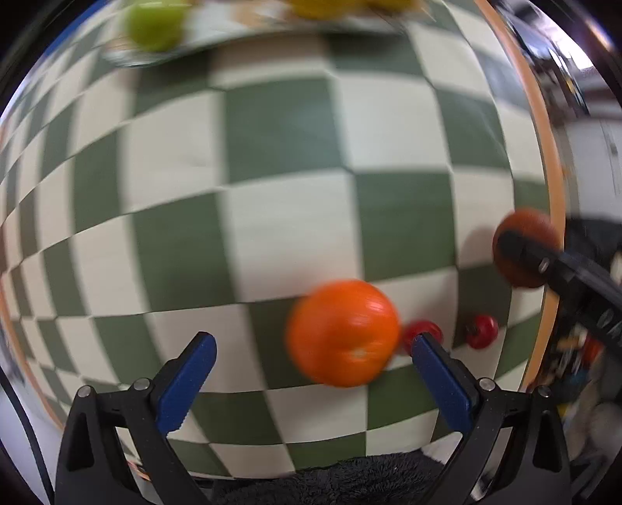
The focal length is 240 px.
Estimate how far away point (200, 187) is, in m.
0.139
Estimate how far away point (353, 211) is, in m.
0.151
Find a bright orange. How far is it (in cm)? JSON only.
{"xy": [342, 337], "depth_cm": 11.7}
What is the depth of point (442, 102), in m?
0.141
